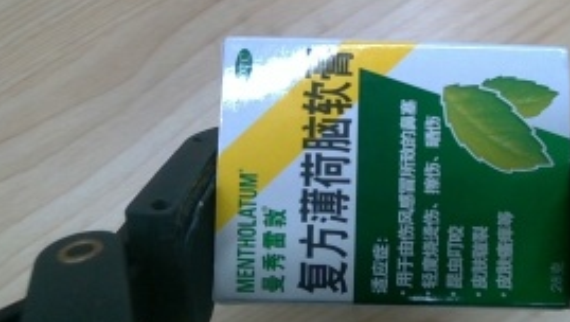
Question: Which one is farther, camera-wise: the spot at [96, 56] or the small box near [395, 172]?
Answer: Farther: the spot at [96, 56]

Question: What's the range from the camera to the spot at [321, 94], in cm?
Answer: Its depth is about 8.2 centimeters.

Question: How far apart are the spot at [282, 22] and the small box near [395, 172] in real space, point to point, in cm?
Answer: Roughly 9.2 centimeters in a straight line.

